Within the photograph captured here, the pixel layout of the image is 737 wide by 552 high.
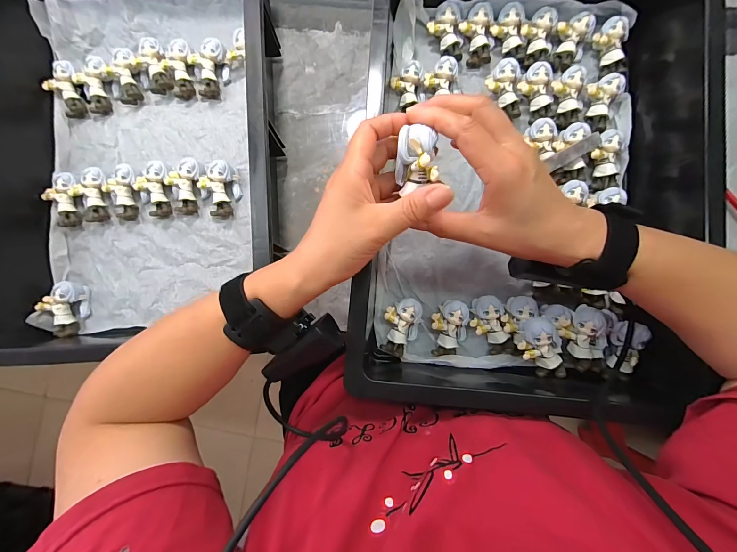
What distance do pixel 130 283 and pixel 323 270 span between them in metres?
0.30

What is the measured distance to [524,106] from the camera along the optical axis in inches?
14.23

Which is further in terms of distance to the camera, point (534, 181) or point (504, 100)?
point (504, 100)

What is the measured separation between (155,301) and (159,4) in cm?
36.1

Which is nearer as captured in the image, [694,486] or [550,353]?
[694,486]

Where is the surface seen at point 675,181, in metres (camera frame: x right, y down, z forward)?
(0.305, -0.094, 0.318)

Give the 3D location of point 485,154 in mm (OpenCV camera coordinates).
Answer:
(75, -78, 205)

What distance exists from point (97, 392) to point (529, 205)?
329 mm

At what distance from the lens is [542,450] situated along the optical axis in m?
0.24

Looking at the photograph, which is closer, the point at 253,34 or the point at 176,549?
the point at 176,549

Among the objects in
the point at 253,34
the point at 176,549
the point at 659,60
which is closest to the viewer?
the point at 176,549

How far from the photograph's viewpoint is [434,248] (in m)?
0.36

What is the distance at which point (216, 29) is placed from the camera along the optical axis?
39.5 centimetres

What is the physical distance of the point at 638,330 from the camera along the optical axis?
303 millimetres

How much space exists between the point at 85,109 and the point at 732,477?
689mm

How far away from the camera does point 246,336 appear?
228 mm

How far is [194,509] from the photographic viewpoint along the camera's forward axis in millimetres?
208

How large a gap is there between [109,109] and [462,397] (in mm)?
540

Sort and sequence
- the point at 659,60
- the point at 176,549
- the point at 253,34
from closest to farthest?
the point at 176,549 < the point at 253,34 < the point at 659,60

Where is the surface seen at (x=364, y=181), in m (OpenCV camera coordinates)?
(-0.003, -0.062, 0.211)

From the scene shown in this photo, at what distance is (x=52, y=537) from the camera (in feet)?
0.61

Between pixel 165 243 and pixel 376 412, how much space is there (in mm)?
313

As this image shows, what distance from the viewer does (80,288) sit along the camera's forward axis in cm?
38.2
